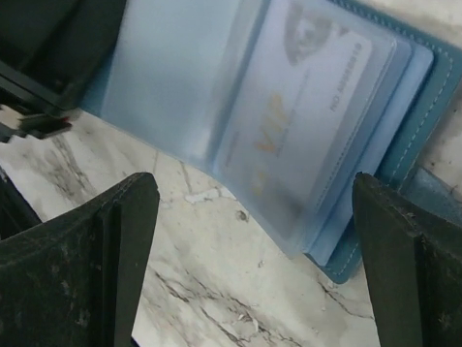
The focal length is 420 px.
depth at the pale VIP card at column 312, row 53	0.158 meters
the pale VIP card at column 312, row 53 tip-to-tip length	0.085 meters
